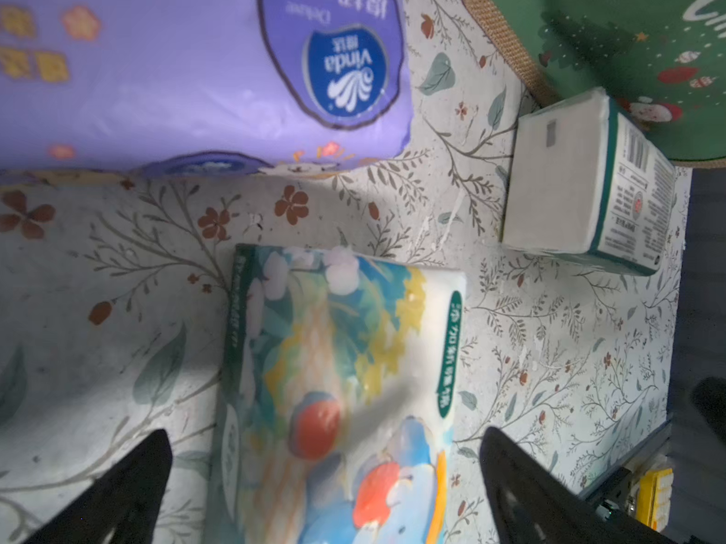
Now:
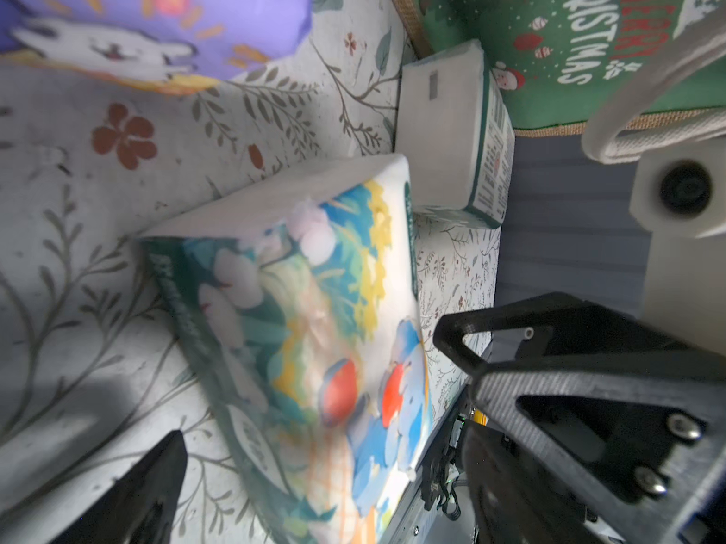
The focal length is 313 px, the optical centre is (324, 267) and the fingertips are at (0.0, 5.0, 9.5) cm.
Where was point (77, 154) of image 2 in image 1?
[267, 217]
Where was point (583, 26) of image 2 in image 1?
out of view
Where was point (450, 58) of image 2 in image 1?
[571, 106]
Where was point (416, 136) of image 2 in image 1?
[531, 181]
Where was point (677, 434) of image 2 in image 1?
out of view
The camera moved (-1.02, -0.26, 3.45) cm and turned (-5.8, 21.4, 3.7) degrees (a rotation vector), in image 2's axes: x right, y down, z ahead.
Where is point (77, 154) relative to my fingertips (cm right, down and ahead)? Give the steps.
Same point in image 1: (267, 217)
Lens distortion: small
With the camera's turn undone = (267, 217) rotated by (5.8, -21.4, -3.7) degrees = (122, 181)
Disparity in x = 122 - 77 = 45 px
Pixels from centre = 122 - 324 = -202 px
Depth = (focal length * move right - pixels from centre * move ahead) / disparity = (313 * (-1.02) - (-202) * 3.45) / 45 = (-319.26 - (-696.9)) / 45 = 377.64 / 45 = 8.4 cm
Right of the camera = (x - centre x) * depth / focal length = (77 - 324) * 8.4 / 313 = -6.6 cm
Down from the camera = (y - centre y) * depth / focal length = (154 - 267) * 8.4 / 313 = -3.0 cm
From the fingertips = (right, down, depth) - fingertips = (-6.6, -3.0, 8.4) - (0.0, 5.0, 9.5) = (-6.6, -8.0, -1.1) cm
Between the fingers? no
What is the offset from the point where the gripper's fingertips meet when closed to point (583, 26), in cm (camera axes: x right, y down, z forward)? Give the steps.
Same point in image 1: out of view, so can't triangulate
Depth by eye ~ 18.9 cm
Right of the camera ~ 15.8 cm
Down from the camera ~ -13.7 cm
From the fingertips = (right, down, depth) - fingertips = (15.8, -13.7, 18.9) - (0.0, 5.0, 9.5) = (15.8, -18.7, 9.4) cm
Between the fingers? no
